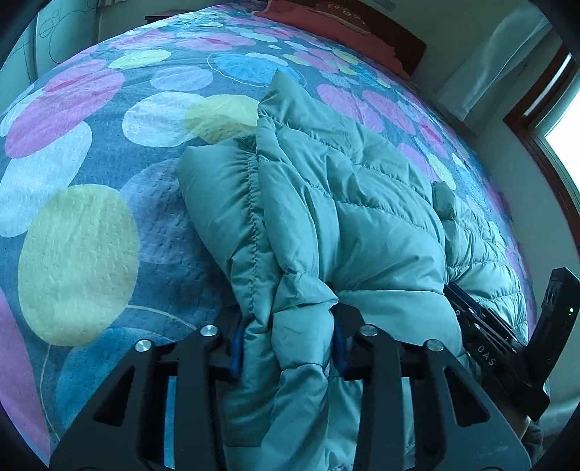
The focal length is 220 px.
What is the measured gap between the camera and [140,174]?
127mm

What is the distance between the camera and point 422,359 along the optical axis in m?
0.061

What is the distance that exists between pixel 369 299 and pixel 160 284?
114 mm

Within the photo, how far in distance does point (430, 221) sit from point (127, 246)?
0.701 feet

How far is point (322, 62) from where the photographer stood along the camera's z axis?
0.446 m

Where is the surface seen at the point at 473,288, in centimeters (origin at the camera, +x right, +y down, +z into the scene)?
(21.8, 6.5, 19.2)

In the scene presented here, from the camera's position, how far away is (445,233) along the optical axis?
0.623 feet

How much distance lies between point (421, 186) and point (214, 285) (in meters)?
0.192

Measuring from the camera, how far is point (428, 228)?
0.479 ft

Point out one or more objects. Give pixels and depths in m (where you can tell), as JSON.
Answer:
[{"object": "puffy teal quilted jacket", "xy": [344, 202], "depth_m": 0.126}, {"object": "bedspread", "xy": [90, 180]}]

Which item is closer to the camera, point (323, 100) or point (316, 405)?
point (316, 405)

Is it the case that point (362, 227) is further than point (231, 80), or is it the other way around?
point (231, 80)

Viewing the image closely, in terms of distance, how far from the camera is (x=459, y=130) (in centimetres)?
85.4

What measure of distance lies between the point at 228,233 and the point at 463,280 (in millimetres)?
251

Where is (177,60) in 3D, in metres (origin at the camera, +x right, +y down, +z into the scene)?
(-0.162, -0.248, 0.216)

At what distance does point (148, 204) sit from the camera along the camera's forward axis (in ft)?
0.397

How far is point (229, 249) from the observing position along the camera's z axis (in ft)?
0.330
